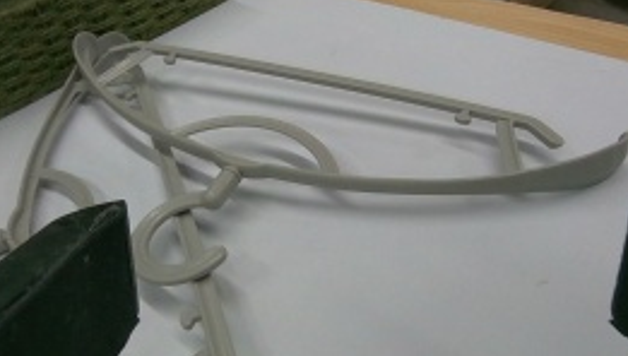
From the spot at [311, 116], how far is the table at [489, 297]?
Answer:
7.3 inches.
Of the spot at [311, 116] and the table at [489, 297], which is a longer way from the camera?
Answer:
The spot at [311, 116].
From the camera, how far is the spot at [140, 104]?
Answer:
16.1 inches.
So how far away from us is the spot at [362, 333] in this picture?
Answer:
9.6 inches.
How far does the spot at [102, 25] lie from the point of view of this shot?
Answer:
18.3 inches.
